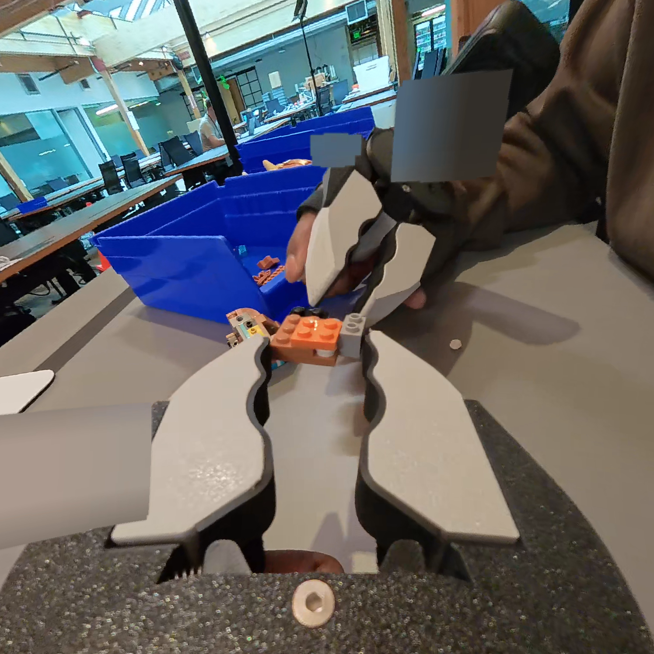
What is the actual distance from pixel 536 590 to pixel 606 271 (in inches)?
12.58

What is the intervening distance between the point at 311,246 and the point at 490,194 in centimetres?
21.9

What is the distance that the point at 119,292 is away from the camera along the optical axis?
0.584 meters

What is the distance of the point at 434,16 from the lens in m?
5.319

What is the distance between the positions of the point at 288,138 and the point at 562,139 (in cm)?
63.9

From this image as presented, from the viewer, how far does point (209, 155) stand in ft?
13.367

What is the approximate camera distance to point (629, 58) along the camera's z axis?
26.4cm

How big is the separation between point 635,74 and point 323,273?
0.863ft

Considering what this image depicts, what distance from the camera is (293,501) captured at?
18.6 cm

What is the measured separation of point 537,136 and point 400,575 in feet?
1.321

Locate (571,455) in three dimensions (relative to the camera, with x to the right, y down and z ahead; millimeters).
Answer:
(121, 65, 173)

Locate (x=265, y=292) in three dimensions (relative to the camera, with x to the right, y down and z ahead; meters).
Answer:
(-0.053, -0.027, 0.300)

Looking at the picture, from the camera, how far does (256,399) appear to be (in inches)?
3.80

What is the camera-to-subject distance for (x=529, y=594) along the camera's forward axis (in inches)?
2.01

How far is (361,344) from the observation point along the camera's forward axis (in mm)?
129

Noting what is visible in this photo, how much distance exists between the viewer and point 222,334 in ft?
1.214

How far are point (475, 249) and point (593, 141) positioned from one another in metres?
0.122

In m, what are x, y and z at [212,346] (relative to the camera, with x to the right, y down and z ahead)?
(-0.117, 0.022, 0.354)
